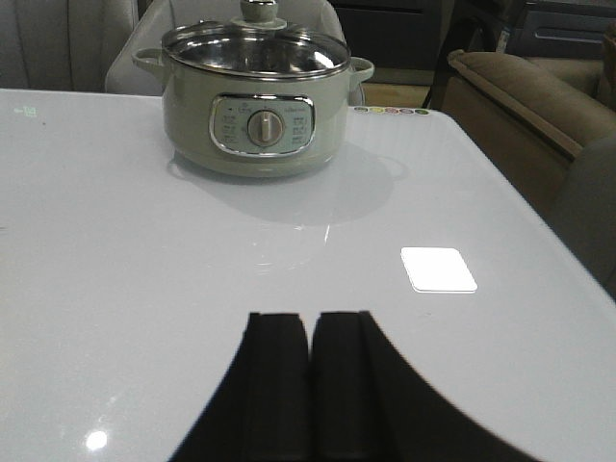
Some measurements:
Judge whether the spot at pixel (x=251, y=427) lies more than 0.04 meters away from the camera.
yes
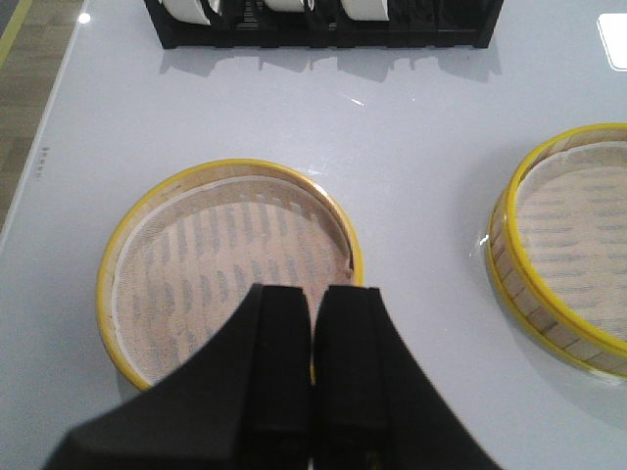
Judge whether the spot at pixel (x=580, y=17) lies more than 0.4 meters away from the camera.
yes
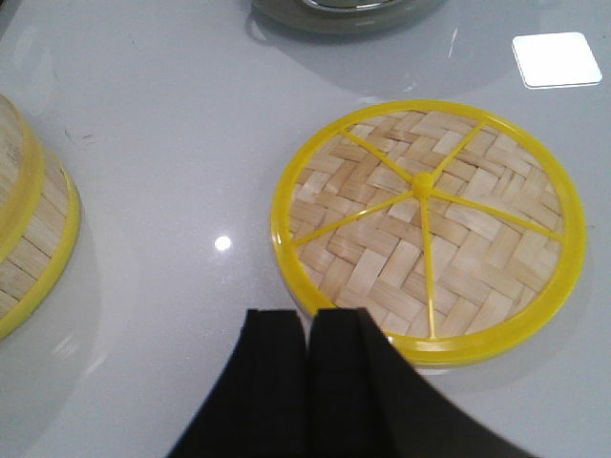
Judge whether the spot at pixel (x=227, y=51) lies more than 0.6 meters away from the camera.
no
